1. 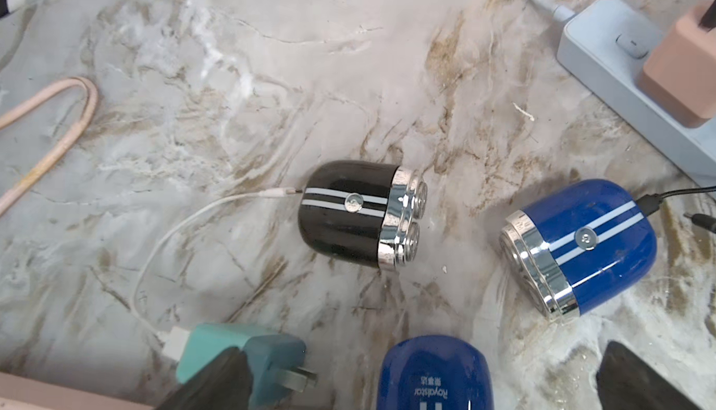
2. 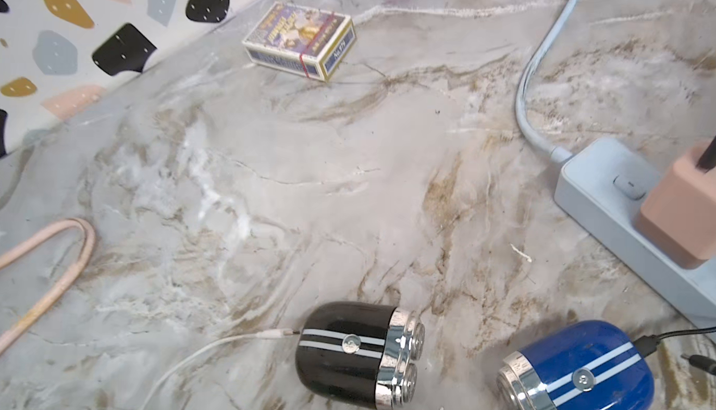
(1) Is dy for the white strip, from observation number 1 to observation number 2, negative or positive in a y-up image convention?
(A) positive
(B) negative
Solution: B
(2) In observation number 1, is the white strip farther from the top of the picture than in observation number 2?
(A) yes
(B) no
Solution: B
